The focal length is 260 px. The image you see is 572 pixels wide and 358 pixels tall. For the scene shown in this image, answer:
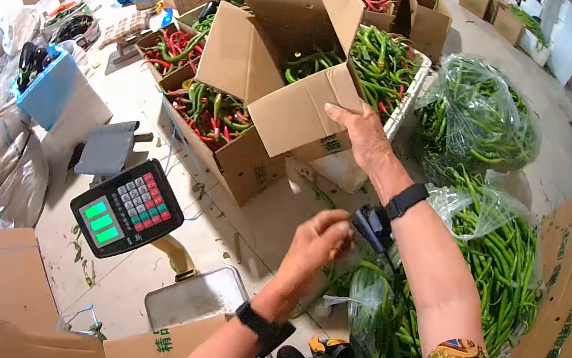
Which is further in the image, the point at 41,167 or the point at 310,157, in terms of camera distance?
the point at 41,167

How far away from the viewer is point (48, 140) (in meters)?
0.84

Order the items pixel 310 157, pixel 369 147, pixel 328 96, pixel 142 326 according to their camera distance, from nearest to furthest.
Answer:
pixel 369 147, pixel 328 96, pixel 310 157, pixel 142 326

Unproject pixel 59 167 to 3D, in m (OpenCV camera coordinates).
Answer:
(-1.040, -0.075, 0.853)

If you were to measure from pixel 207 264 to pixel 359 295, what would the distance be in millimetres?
471

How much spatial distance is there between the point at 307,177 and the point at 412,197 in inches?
21.38

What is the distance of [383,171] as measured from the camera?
329 millimetres

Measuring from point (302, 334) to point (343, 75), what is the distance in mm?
658

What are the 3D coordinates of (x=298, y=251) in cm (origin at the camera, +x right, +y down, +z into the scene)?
(1.7, 9.3, 32.4)

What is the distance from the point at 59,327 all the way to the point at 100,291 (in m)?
0.28

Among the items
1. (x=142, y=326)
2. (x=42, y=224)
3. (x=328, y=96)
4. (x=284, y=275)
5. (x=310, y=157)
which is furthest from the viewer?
(x=42, y=224)

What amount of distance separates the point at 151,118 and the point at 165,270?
678 millimetres

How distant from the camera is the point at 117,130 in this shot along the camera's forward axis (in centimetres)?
81.1

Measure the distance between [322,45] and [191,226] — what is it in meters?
0.69

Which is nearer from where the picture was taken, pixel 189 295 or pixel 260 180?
pixel 189 295

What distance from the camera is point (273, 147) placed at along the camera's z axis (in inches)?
17.12

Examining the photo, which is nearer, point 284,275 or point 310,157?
point 284,275

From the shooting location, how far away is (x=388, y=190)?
1.057 feet

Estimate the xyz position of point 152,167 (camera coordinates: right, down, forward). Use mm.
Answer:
(-263, -25, 462)

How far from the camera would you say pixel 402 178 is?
1.039 feet

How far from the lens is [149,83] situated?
117.8 centimetres

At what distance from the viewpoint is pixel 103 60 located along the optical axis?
1.32m

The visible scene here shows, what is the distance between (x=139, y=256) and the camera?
742mm
